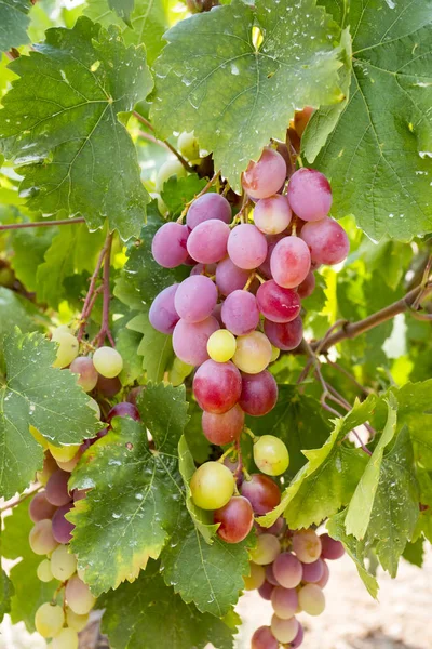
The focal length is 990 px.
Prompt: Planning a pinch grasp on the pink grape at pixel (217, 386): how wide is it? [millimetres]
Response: 22 mm

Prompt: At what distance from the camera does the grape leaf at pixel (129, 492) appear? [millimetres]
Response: 478 mm

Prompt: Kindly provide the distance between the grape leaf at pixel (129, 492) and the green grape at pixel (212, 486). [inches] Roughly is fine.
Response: 2 in

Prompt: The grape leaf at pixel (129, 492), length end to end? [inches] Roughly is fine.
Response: 4 in

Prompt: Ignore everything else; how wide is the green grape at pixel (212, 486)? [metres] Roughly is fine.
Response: 0.02 m

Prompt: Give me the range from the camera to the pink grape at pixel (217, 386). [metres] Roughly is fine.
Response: 0.46 m

